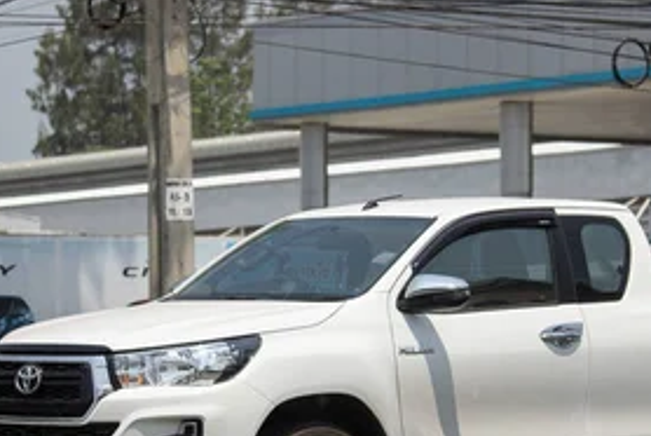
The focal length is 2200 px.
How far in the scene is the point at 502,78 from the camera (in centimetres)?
4624

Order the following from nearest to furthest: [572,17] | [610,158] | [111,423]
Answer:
[111,423]
[572,17]
[610,158]

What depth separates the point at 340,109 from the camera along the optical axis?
162ft

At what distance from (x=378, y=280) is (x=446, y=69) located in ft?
119

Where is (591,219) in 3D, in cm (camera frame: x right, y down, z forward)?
(150, 1, 1237)

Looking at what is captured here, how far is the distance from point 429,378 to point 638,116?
41007 millimetres

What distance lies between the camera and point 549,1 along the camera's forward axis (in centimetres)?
4423

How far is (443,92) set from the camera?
47370mm

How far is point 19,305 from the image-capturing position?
34852 mm

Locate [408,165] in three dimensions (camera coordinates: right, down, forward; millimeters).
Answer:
(2540, -1609, 67264)

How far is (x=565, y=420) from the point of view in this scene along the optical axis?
11743mm

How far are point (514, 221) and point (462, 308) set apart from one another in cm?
85

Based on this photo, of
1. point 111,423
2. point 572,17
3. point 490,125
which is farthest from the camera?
point 490,125

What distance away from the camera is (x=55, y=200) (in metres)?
74.3

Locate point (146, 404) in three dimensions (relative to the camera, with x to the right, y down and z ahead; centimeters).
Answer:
(-85, 89, 1049)

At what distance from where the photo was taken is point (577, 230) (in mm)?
12265

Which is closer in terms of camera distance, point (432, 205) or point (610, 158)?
point (432, 205)

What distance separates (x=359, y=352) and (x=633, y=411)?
1865 mm

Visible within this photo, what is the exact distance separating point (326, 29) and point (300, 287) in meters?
38.0

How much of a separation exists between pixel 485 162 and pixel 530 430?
53204 millimetres

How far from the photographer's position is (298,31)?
164ft

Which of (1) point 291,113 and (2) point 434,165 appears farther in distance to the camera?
(2) point 434,165

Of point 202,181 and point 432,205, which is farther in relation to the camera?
point 202,181
